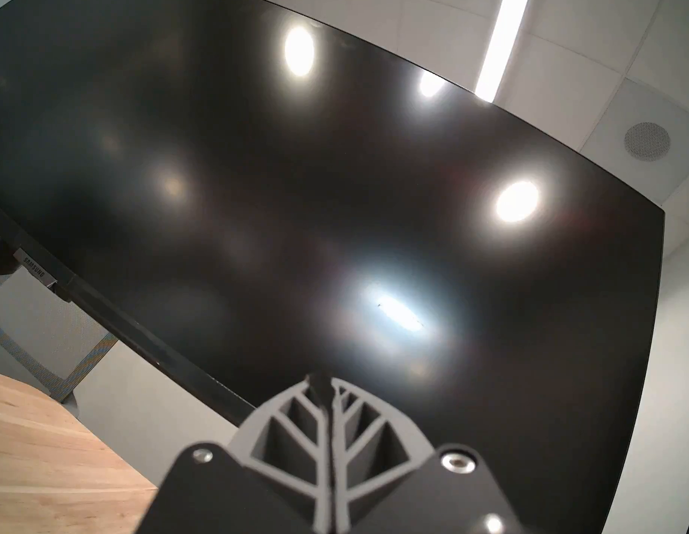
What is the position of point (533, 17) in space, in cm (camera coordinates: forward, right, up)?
(163.9, 93.3, 123.2)

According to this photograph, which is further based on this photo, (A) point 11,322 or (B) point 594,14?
(B) point 594,14

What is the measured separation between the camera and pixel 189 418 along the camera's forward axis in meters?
2.36

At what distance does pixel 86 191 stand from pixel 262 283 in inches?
5.89

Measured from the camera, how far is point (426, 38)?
2040mm

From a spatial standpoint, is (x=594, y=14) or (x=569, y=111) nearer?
(x=594, y=14)

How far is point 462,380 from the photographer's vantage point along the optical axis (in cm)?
21.8

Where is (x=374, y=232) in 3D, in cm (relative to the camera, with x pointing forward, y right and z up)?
(25.6, 2.2, 2.5)

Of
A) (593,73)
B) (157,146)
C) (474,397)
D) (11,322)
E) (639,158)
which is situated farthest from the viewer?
(639,158)

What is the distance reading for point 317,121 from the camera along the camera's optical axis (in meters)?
0.30

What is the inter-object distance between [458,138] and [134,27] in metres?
0.34

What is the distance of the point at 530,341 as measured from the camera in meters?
0.24

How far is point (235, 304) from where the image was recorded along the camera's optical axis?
220 mm

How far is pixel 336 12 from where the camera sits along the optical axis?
2.21m

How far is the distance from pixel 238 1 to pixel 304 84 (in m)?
0.16

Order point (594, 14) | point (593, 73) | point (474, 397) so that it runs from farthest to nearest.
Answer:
point (593, 73), point (594, 14), point (474, 397)

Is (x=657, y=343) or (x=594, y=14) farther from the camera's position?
(x=657, y=343)

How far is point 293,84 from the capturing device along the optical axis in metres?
0.31

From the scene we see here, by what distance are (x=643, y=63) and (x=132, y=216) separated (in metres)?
2.20

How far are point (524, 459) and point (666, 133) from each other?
2.28m

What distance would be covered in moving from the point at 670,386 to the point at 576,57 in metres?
1.65

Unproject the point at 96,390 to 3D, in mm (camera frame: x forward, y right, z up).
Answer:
(2507, -1899, -933)

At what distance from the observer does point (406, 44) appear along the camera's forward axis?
7.011ft
